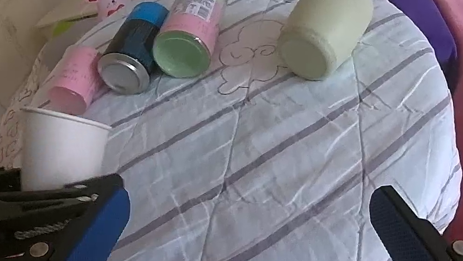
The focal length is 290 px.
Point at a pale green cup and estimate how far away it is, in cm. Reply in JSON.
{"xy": [332, 15], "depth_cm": 24.7}
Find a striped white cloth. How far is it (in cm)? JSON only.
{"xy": [252, 169], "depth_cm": 22.4}
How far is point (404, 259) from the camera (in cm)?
7.5
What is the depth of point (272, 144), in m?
0.236
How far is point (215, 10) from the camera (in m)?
0.330
